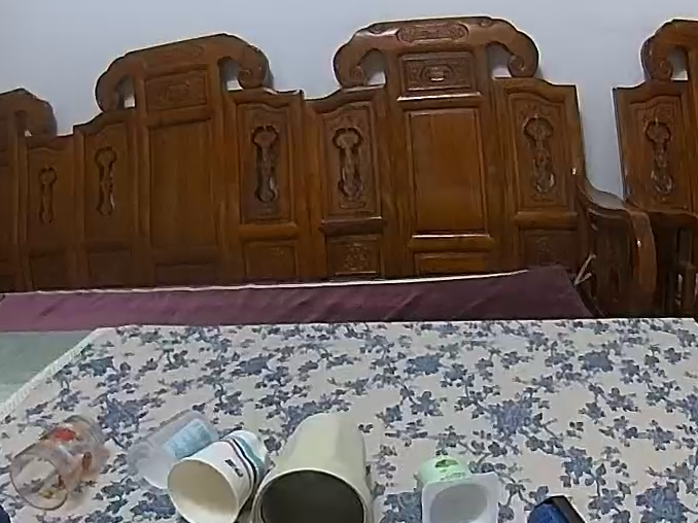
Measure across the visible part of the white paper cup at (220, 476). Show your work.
True size ≈ 6.3 cm
Opposite edges: (205, 447), (239, 513)
Size in the image = √((239 - 205)² + (513 - 447)²) = 74 px
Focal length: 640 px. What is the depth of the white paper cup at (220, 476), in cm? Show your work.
Depth = focal length · true size / size in the image = 640 · 6.3 / 74 = 54.5 cm
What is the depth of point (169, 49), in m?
1.647
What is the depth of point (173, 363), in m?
0.904
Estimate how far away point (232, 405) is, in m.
0.763
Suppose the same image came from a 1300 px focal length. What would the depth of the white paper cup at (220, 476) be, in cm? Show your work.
Depth = focal length · true size / size in the image = 1300 · 6.3 / 74 = 110.7 cm
